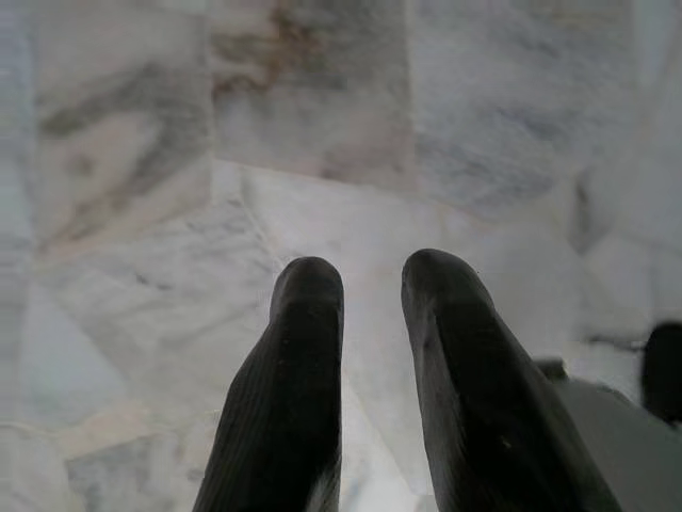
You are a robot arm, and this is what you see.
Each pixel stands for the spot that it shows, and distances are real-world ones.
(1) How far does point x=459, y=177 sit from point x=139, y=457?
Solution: 0.655 m.
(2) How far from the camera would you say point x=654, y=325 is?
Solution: 0.603 m.
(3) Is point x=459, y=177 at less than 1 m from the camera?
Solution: Yep.
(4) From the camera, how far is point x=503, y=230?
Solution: 0.621 m.
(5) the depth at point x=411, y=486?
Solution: 0.623 m.
